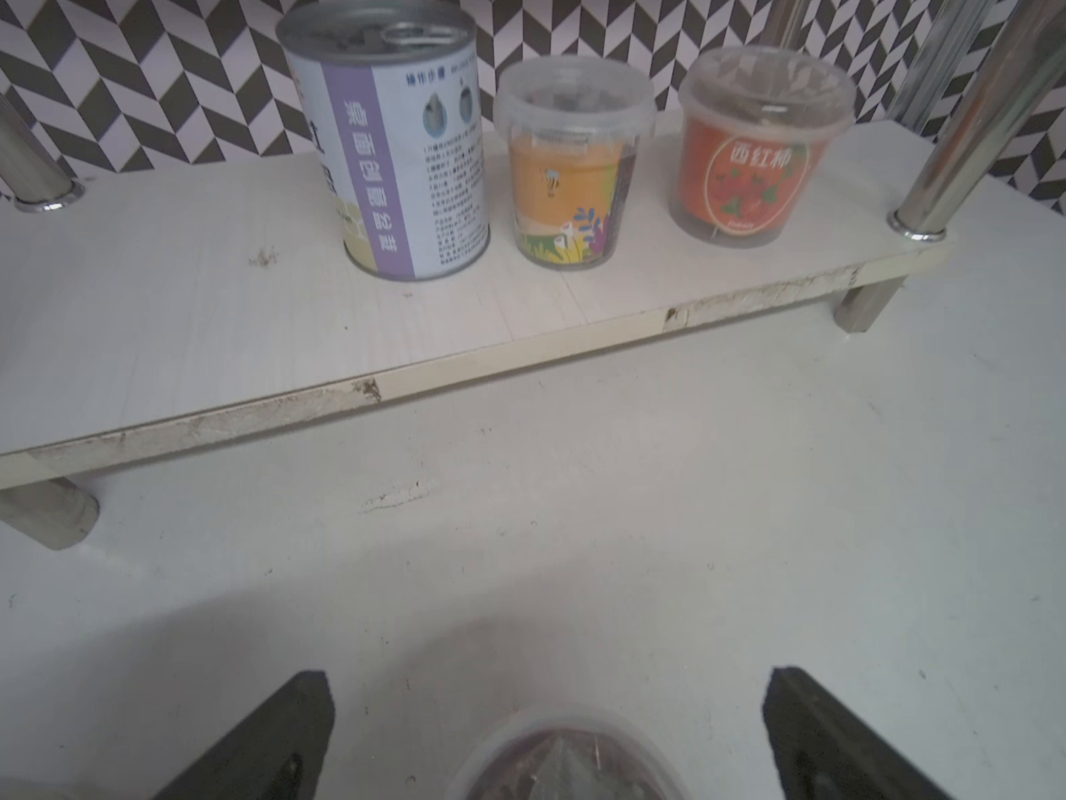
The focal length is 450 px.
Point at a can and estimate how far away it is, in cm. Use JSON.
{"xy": [381, 54], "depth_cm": 16.0}
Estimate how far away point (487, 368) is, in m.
0.20
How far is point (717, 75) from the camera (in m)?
0.22
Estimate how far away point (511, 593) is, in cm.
19.8
